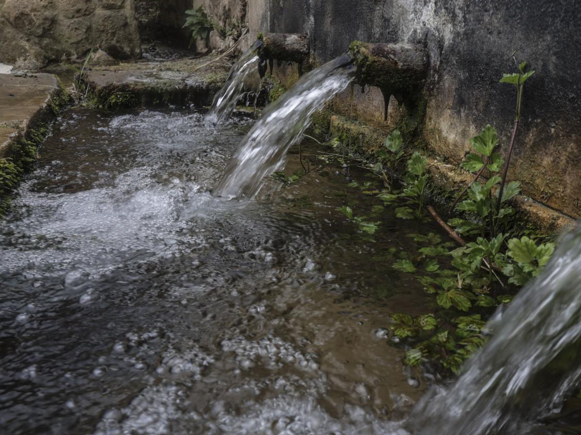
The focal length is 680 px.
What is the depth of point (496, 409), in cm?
71.3
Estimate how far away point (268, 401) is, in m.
0.718
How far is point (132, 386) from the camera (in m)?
0.725
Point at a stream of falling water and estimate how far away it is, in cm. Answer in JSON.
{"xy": [580, 293], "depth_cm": 72.7}
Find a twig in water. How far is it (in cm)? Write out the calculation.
Location: (460, 240)
Edges: (427, 207), (505, 285)
Size in the image = √((505 − 427)² + (285 − 207)²) = 110 px
Actual size ≈ 17.5 cm
Depth = focal length × actual size ÷ size in the image = 680 × 17.5 ÷ 110 = 108.2 cm
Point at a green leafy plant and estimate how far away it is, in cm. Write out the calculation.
Location: (516, 121)
Edges: (497, 214), (522, 61)
Size in the image = √((522 − 497)² + (214 − 61)²) = 155 px
Actual size ≈ 21.4 cm
Depth = focal length × actual size ÷ size in the image = 680 × 21.4 ÷ 155 = 93.9 cm
